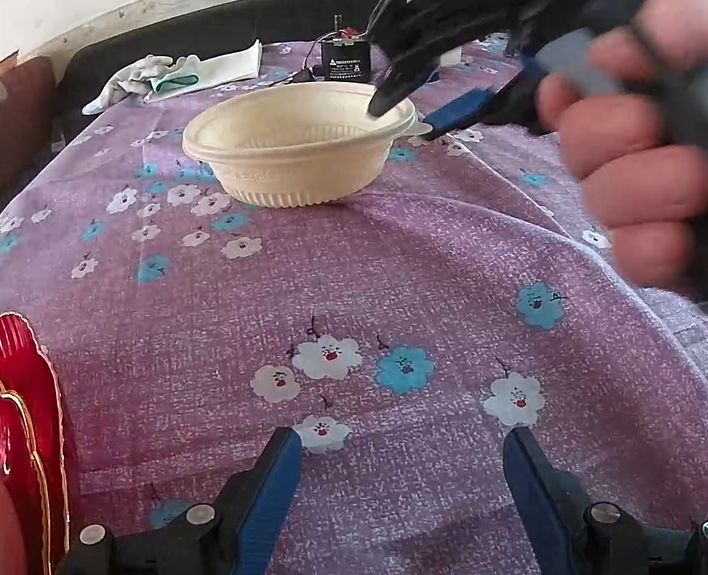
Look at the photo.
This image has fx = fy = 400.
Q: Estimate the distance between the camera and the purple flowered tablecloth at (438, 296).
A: Around 176 millimeters
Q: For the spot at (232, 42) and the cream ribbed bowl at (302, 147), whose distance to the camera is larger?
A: The spot at (232, 42)
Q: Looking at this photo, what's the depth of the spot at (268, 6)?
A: Around 1202 millimeters
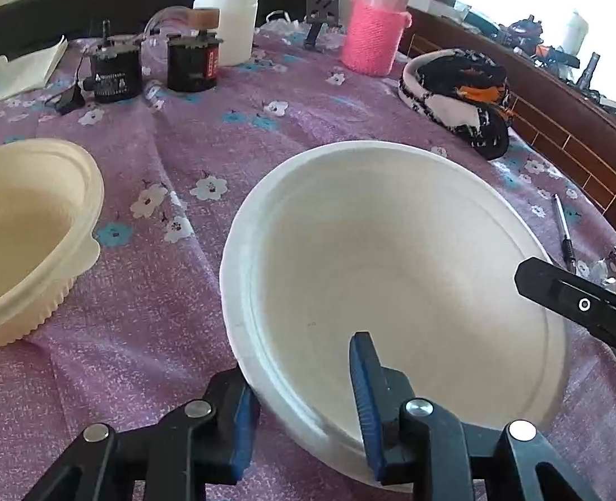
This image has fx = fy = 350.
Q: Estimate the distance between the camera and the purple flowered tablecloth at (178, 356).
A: Around 139 millimeters
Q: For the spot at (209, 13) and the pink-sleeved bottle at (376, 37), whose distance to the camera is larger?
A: The pink-sleeved bottle at (376, 37)
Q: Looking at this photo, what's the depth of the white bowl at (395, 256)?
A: Around 168 millimeters
